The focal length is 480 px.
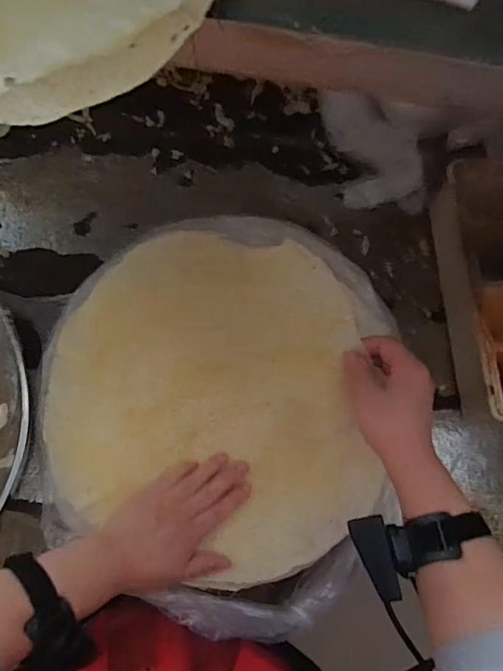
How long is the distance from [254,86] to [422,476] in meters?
0.538

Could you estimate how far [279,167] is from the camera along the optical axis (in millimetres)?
680

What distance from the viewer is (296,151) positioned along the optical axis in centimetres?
68.9

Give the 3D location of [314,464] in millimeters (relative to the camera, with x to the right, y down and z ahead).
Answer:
(62, 136, 476)

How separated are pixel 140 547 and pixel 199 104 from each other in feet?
1.817

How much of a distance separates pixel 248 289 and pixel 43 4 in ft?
0.950

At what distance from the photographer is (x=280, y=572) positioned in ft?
1.436

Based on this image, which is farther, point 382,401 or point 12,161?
point 12,161

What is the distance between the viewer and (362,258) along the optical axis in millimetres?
649

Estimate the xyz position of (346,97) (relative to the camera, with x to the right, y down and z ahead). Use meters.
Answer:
(0.104, -0.260, 0.644)

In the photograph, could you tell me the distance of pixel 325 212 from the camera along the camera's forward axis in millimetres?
656

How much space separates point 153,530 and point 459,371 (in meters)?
0.420

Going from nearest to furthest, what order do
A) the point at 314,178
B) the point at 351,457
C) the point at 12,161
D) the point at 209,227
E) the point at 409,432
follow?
1. the point at 409,432
2. the point at 351,457
3. the point at 209,227
4. the point at 12,161
5. the point at 314,178

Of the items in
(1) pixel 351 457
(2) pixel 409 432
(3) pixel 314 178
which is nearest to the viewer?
(2) pixel 409 432

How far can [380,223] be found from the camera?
659 millimetres

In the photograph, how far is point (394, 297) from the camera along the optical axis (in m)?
0.635

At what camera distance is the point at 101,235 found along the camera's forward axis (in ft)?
1.970

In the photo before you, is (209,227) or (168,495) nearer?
(168,495)

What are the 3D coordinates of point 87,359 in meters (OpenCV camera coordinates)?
(-0.166, 0.029, 0.472)

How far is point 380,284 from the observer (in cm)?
63.8

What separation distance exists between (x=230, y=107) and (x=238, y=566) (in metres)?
0.566

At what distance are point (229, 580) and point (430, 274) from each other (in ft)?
1.471

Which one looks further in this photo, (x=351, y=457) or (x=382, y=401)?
(x=351, y=457)
